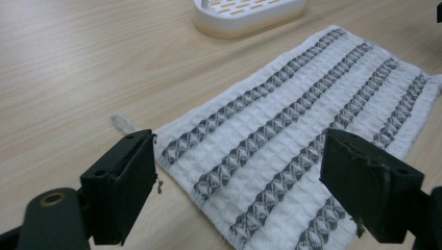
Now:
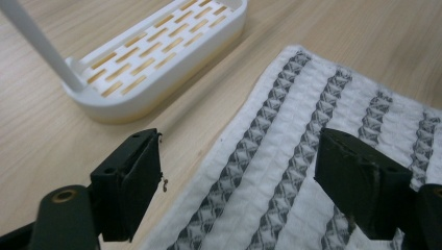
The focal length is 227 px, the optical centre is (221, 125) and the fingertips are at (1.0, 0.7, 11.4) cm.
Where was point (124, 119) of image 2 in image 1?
[224, 33]
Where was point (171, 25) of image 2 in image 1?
out of view
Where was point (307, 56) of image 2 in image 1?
[344, 32]
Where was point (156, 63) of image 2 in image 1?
[250, 6]
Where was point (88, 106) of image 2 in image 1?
[207, 15]
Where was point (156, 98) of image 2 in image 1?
[246, 26]
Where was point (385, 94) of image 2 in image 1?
[395, 60]
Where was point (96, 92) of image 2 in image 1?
[214, 10]
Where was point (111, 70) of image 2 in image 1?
[223, 3]
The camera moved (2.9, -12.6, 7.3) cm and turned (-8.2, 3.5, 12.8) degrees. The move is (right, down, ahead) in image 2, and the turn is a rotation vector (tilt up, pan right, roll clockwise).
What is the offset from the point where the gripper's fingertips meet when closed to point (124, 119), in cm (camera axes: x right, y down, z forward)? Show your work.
In image 1: (224, 33)
Lens distortion: small
Corrected for the turn = (224, 33) rotated by (8.2, -3.5, -12.8) degrees = (184, -4)
Shift in y = -4 - 119 = -123 px
Pixels from centre = -4 - 125 = -129 px
Depth = (focal length * move down - pixels from centre * move ahead) / shift = (227 * (-12.6) - (-129) * 7.3) / (-123) = (-2860.2 - (-941.7)) / (-123) = -1918.5 / (-123) = 15.6 cm
Right of the camera = (x - centre x) * depth / focal length = (124 - 221) * 15.6 / 227 = -6.7 cm
Down from the camera = (y - centre y) * depth / focal length = (119 - 125) * 15.6 / 227 = -0.4 cm
From the fingertips = (right, down, depth) - fingertips = (-6.7, -0.4, 15.6) - (1.0, 0.7, 11.4) = (-7.7, -1.1, 4.2) cm
Between the fingers? no
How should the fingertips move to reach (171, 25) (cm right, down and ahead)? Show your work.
In image 1: out of view, so can't triangulate
Depth ≈ 19.4 cm
Right of the camera = (x - centre x) * depth / focal length = (171 - 221) * 19.4 / 227 = -4.3 cm
Down from the camera = (y - centre y) * depth / focal length = (25 - 125) * 19.4 / 227 = -8.5 cm
From the fingertips = (right, down, depth) - fingertips = (-4.3, -8.5, 19.4) - (1.0, 0.7, 11.4) = (-5.3, -9.2, 8.0) cm
Between the fingers? no
